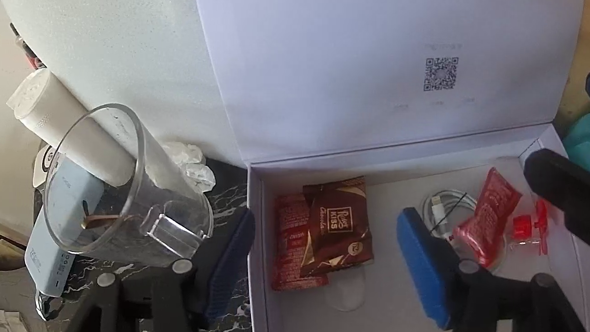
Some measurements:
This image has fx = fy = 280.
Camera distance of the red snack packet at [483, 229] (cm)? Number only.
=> 16.0
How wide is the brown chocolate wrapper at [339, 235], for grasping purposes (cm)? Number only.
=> 3.6
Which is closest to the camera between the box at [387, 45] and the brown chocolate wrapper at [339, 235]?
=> box
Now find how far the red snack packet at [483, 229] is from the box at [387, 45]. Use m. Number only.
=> 0.137
